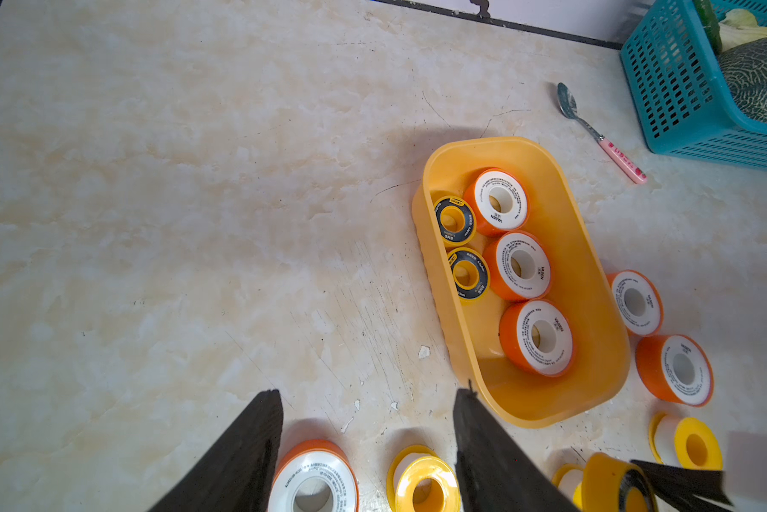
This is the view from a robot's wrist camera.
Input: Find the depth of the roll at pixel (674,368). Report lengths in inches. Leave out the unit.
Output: 12.7
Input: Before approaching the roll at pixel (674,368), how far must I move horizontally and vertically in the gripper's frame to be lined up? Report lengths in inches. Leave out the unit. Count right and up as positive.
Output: 13.9, -6.8
